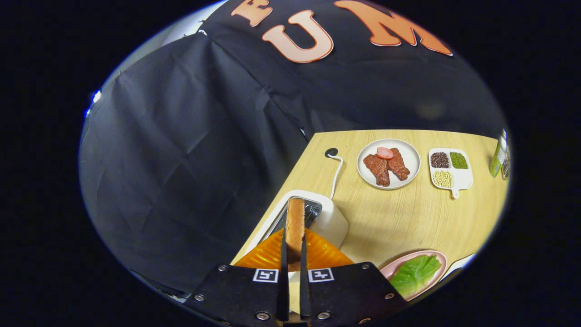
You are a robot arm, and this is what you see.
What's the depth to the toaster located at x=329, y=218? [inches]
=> 9in
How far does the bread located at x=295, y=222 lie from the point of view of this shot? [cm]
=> 13cm
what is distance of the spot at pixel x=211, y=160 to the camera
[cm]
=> 70cm
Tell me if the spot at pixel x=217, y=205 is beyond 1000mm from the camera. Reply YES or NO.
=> NO
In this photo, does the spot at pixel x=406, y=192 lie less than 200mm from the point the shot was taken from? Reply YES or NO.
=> NO
